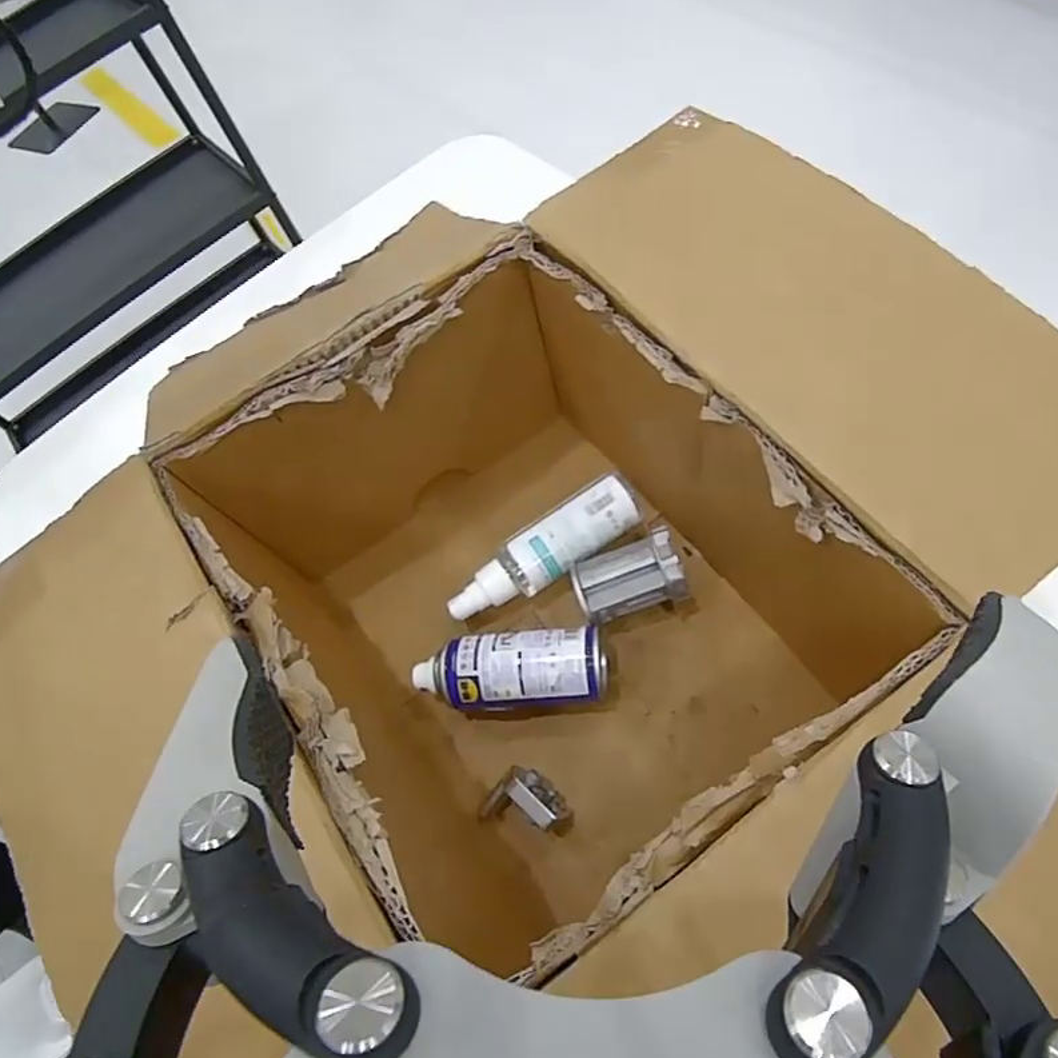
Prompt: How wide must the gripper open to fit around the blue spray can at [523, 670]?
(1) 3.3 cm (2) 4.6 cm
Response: 2

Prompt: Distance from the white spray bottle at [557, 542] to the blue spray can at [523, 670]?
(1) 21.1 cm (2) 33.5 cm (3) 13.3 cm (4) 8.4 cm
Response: 4

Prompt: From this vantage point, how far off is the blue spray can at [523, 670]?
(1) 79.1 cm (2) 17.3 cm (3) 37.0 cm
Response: 3

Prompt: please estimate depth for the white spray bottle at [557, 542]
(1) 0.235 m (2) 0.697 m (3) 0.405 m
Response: 3

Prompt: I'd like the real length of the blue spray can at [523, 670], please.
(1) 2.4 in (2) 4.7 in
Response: 2

